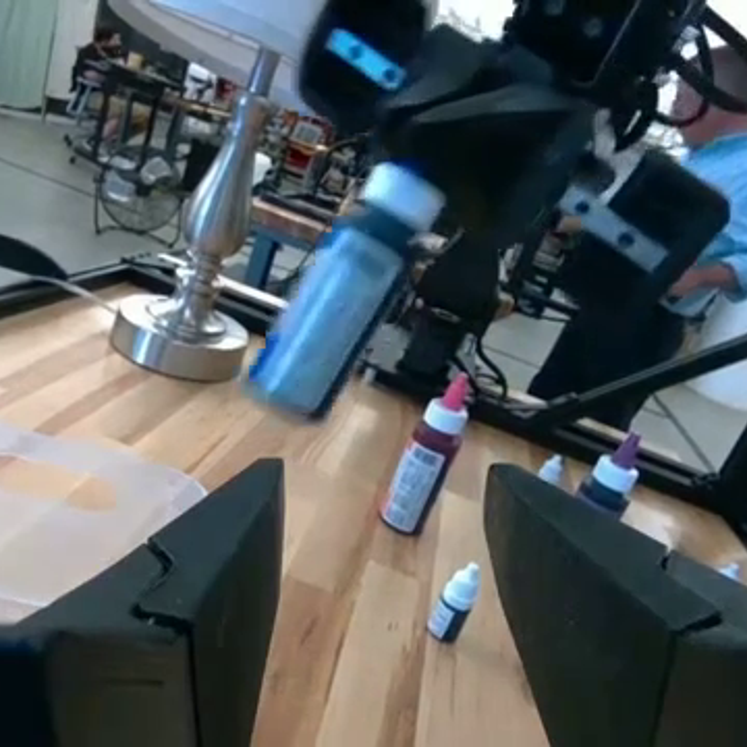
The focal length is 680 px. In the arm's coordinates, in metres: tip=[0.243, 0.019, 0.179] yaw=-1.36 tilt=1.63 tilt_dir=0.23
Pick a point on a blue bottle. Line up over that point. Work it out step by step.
Blue bottle: at (333, 312)
Where the gripper would land: below the image
Offset right in the image: about -0.012 m
Offset up in the image: about 0.135 m
Image right, in the arm's axes = (cos(yaw), sin(yaw)) = (cos(-1.36), sin(-1.36)) = (0.209, -0.978)
Image up, in the arm's axes = (-sin(yaw), cos(yaw)) = (0.978, 0.209)
Move = offset right * image right + offset up * image up = -0.012 * (0.209, -0.978) + 0.135 * (0.978, 0.209) = (0.130, 0.040) m
New position = tip + move = (0.243, 0.019) + (0.130, 0.040) = (0.373, 0.059) m
Distance to move = sqrt(0.130^2 + 0.040^2) = 0.136 m
Lined up already (within 0.02 m)? 0.136 >= 0.02, so no
